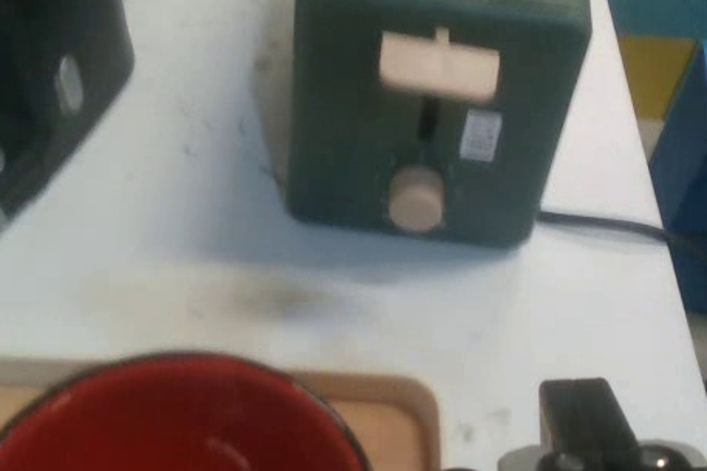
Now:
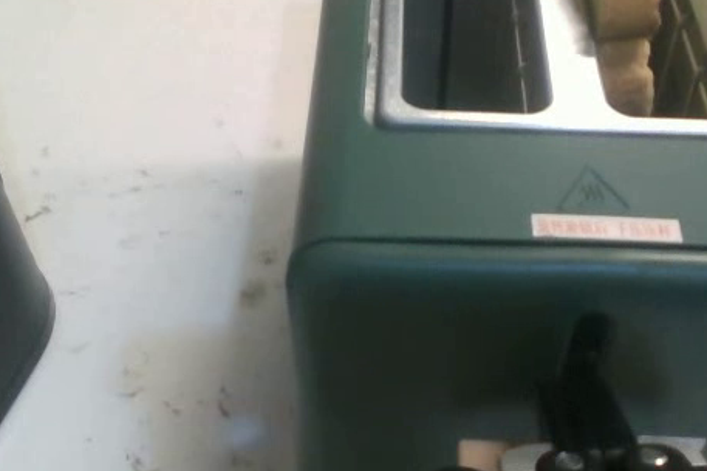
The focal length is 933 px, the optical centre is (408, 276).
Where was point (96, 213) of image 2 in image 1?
[161, 3]
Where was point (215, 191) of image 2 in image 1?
out of view
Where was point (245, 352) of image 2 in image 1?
[257, 98]
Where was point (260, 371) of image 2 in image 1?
[266, 110]
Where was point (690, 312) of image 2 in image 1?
[489, 30]
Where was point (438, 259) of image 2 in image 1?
out of view
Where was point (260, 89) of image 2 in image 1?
out of view
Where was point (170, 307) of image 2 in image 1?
[209, 67]
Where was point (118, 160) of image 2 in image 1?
out of view
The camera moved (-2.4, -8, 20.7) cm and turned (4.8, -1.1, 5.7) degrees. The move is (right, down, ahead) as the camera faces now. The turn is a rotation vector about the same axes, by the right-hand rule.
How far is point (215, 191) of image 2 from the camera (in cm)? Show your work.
Same point in image 1: out of view, so can't triangulate
Estimated depth ≈ 42.4 cm
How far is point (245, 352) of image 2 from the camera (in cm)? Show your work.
Same point in image 1: (257, 98)
Lens distortion: small
Without the rotation = (257, 98) rotated by (-4.8, 1.1, -5.7) degrees = (264, 193)
Disparity in y = 193 - 352 = -159 px
Pixels from centre = 193 - 276 = -83 px
Depth = (focal length · move down - pixels from centre · move ahead) / disparity = (933 · (-8) - (-83) · 20.7) / (-159) = (-7464 - (-1718.1)) / (-159) = -5745.9 / (-159) = 36.1 cm
